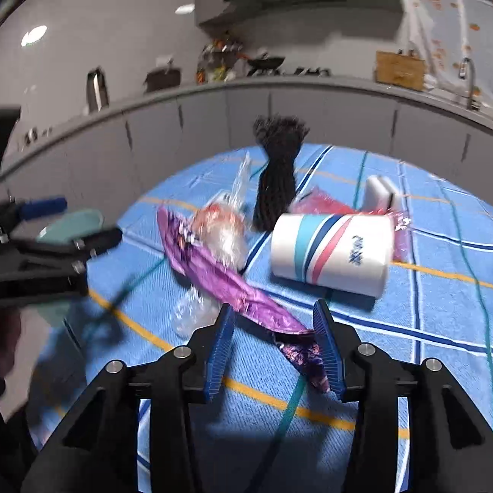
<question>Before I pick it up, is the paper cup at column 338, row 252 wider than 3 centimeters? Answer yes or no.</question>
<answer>yes</answer>
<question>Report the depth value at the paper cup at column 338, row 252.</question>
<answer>15.6 centimeters</answer>
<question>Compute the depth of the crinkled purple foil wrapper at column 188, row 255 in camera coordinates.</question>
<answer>16.6 centimeters</answer>
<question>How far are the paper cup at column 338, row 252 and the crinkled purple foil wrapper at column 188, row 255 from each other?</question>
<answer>10.7 centimeters</answer>
